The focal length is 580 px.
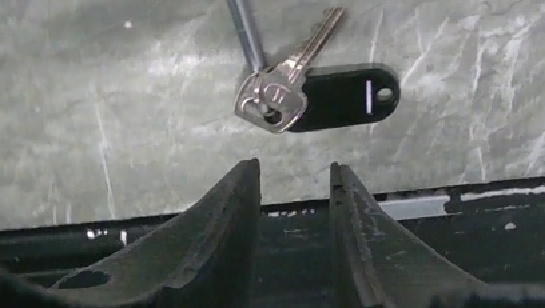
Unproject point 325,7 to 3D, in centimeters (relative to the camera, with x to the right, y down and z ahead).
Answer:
(1.9, -5.1, 19.8)

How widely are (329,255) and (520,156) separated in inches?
3.61

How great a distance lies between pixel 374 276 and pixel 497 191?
186mm

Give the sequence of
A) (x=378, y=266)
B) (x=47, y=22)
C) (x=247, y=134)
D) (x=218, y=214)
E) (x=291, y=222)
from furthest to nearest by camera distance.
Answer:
(x=291, y=222) → (x=247, y=134) → (x=47, y=22) → (x=218, y=214) → (x=378, y=266)

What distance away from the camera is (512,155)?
23.5cm

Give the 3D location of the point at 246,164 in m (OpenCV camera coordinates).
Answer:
(-0.006, 0.002, 0.146)

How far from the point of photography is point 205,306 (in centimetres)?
8.1

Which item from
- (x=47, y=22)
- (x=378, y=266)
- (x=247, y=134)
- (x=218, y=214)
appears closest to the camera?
(x=378, y=266)

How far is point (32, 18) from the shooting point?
0.641ft

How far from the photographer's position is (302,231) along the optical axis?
0.247 m

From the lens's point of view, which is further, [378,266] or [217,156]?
[217,156]

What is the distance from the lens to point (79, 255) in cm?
24.8

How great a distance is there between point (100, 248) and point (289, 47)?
4.56 inches

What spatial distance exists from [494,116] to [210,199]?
0.151 m

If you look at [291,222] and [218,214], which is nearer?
[218,214]

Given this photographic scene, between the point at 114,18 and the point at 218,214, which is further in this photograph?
the point at 114,18

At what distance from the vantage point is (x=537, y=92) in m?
0.220

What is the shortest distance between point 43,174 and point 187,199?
0.181ft

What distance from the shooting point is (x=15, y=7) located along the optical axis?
19.3 cm

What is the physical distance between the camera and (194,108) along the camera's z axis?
0.216 meters

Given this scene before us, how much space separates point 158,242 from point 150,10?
0.121m

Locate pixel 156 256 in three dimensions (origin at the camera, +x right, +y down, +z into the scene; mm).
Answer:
(-17, 15, 88)

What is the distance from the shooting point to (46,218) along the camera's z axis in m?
0.238
